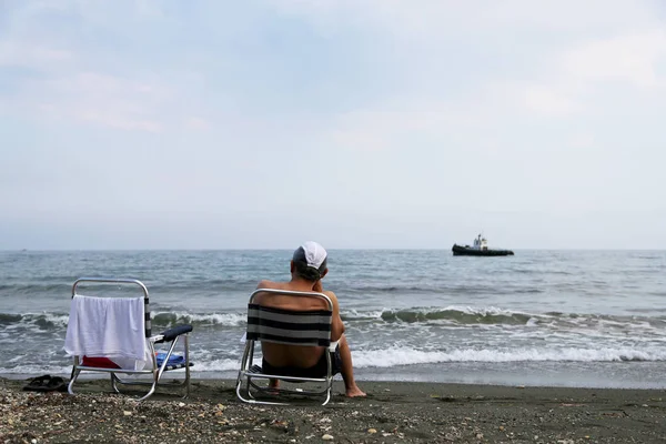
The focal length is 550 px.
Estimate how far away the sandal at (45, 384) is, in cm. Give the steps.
Opposite edges: (23, 386), (67, 386)
Physical size ~ 38.7 cm
Apparent size = 67 - 23 = 44 px
Depth = focal length * physical size / apparent size = 550 * 38.7 / 44 = 483.8 cm
